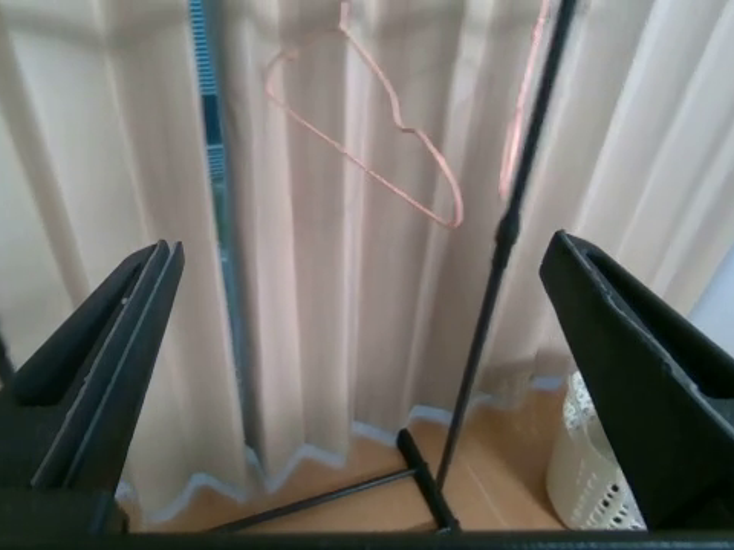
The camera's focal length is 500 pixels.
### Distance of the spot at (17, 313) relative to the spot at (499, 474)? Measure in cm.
119.5 centimeters

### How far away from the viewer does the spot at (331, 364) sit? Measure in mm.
1117 millimeters

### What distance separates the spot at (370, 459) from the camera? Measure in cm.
136.9 centimeters

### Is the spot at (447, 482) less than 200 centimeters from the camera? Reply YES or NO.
YES

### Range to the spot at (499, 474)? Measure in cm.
136.2 centimeters

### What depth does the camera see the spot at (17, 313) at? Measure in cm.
77.6 centimeters

